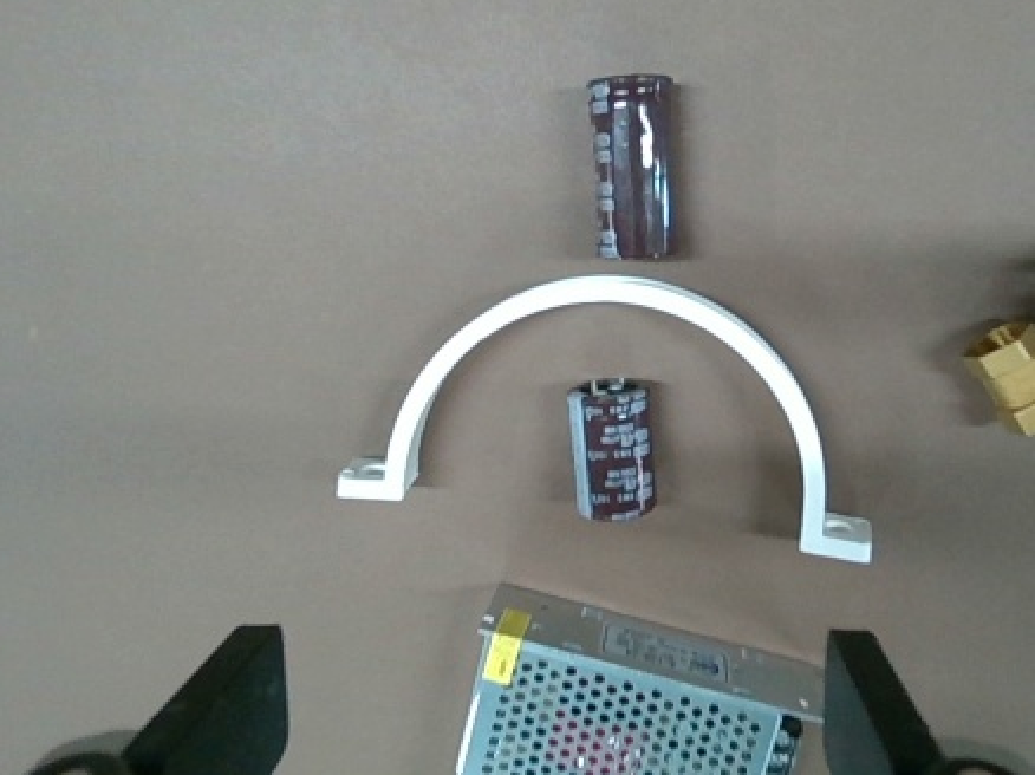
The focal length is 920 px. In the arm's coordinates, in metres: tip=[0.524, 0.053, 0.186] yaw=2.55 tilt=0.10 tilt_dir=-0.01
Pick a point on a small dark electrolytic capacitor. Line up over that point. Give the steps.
Small dark electrolytic capacitor: pixel (629, 105)
Where the gripper would land: (622, 443)
Gap right in the picture ≈ 0.005 m
Gap up in the picture ≈ 0.117 m
Picture right, in the arm's axes = (cos(yaw), sin(yaw)) = (cos(2.55), sin(2.55)) = (-0.830, 0.558)
Picture up, in the arm's axes = (-sin(yaw), cos(yaw)) = (-0.558, -0.830)
Move = gap right · picture right + gap up · picture up = 0.005 · (-0.830, 0.558) + 0.117 · (-0.558, -0.830) = (-0.069, -0.094) m
Target = tip + move = (0.524, 0.053) + (-0.069, -0.094) = (0.455, -0.041) m
Length of the move = √((-0.069)² + (-0.094)²) = 0.117 m
Lined up to begin with (within 0.02 m)? 0.117 ≥ 0.02, so no
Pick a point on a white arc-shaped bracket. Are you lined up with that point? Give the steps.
White arc-shaped bracket: pixel (376, 478)
Where the gripper would land: (622, 443)
Gap right in the picture ≈ -0.093 m
Gap up in the picture ≈ -0.016 m
Picture right, in the arm's axes = (cos(yaw), sin(yaw)) = (cos(2.55), sin(2.55)) = (-0.830, 0.558)
Picture up, in the arm's axes = (-sin(yaw), cos(yaw)) = (-0.558, -0.830)
Move = gap right · picture right + gap up · picture up = -0.093 · (-0.830, 0.558) + (-0.016) · (-0.558, -0.830) = (0.086, -0.039) m
Target = tip + move = (0.524, 0.053) + (0.086, -0.039) = (0.610, 0.014) m
Length of the move = √(0.086² + (-0.039)²) = 0.094 m
Lined up (within 0.02 m)? 0.094 ≥ 0.02, so no
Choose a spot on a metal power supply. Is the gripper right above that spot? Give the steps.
Metal power supply: pixel (629, 750)
Where the gripper would land: (622, 443)
Gap right in the picture ≈ 0.000 m
Gap up in the picture ≈ -0.117 m
Picture right, in the arm's axes = (cos(yaw), sin(yaw)) = (cos(2.55), sin(2.55)) = (-0.830, 0.558)
Picture up, in the arm's axes = (-sin(yaw), cos(yaw)) = (-0.558, -0.830)
Move = gap right · picture right + gap up · picture up = 0.000 · (-0.830, 0.558) + (-0.117) · (-0.558, -0.830) = (0.065, 0.097) m
Target = tip + move = (0.524, 0.053) + (0.065, 0.097) = (0.589, 0.150) m
Length of the move = √(0.065² + 0.097²) = 0.117 m
Lined up (within 0.02 m)? 0.117 ≥ 0.02, so no
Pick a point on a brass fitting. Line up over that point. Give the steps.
Brass fitting: pixel (1033, 369)
Where the gripper would land: (622, 443)
Gap right in the picture ≈ 0.141 m
Gap up in the picture ≈ 0.025 m
Picture right, in the arm's axes = (cos(yaw), sin(yaw)) = (cos(2.55), sin(2.55)) = (-0.830, 0.558)
Picture up, in the arm's axes = (-sin(yaw), cos(yaw)) = (-0.558, -0.830)
Move = gap right · picture right + gap up · picture up = 0.141 · (-0.830, 0.558) + 0.025 · (-0.558, -0.830) = (-0.131, 0.058) m
Target = tip + move = (0.524, 0.053) + (-0.131, 0.058) = (0.393, 0.111) m
Length of the move = √((-0.131)² + 0.058²) = 0.143 m
Lined up to begin with (within 0.02 m)? 0.143 ≥ 0.02, so no
